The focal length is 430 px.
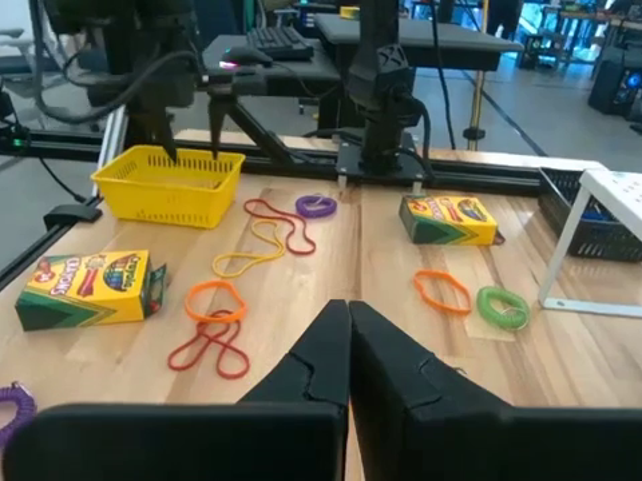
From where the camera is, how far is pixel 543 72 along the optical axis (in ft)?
18.412

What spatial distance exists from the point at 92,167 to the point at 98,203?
146mm

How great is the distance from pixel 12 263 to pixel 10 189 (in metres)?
2.379

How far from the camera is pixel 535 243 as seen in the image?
52.3 centimetres

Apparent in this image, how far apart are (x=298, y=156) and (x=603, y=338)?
44.6 centimetres

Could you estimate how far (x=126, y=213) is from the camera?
1.663 feet

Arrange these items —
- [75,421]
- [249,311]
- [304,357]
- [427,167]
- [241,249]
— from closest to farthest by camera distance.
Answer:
[75,421] < [304,357] < [249,311] < [241,249] < [427,167]

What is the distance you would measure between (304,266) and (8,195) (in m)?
2.448

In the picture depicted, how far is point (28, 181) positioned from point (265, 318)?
2634 millimetres

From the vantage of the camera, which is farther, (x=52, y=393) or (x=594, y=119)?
(x=594, y=119)

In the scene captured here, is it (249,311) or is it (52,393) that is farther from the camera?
(249,311)

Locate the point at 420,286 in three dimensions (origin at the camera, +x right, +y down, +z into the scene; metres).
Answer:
(0.098, 0.046, 0.432)

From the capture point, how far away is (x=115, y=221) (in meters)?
0.514

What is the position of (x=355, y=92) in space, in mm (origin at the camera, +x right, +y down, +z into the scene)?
(46, -199, 588)

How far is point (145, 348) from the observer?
345mm

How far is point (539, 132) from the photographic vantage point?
3512 mm

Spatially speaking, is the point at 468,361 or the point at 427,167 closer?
the point at 468,361

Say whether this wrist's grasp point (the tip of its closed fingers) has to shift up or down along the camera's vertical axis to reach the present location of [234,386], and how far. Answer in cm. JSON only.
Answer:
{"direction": "down", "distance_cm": 8.9}

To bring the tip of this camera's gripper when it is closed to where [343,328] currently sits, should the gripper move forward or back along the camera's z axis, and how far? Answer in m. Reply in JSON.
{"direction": "back", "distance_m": 0.022}

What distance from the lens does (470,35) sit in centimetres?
112.9

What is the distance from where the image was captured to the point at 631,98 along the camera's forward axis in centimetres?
385.5

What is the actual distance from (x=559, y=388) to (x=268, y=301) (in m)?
0.251

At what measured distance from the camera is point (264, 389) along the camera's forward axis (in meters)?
0.062

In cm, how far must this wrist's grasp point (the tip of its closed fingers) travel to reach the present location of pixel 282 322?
28.0

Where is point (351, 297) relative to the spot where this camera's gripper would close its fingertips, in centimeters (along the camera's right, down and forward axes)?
(2.0, 3.5, 30.6)

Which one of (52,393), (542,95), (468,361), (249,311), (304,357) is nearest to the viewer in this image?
(304,357)

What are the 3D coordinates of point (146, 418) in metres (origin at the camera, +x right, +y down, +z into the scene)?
(-0.014, 0.014, 0.034)
